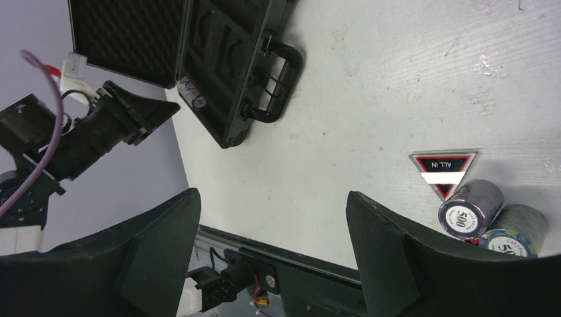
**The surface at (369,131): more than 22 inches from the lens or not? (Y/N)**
N

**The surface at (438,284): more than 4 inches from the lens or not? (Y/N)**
N

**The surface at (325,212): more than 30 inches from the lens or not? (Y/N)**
N

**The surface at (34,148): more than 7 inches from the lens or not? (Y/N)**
Y

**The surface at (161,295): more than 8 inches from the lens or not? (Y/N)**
N

